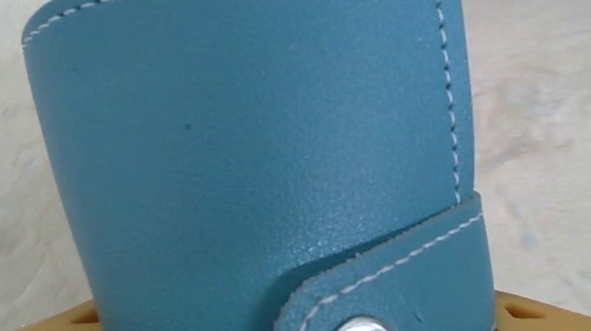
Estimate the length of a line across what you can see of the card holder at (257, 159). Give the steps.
Real size: about 5.5 cm
Opposite edges: (72, 229), (473, 185)
Apparent size = sqrt((473 - 72)^2 + (229 - 185)^2) = 403 px
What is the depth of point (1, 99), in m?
0.19
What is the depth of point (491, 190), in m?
0.19
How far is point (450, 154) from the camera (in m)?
0.07
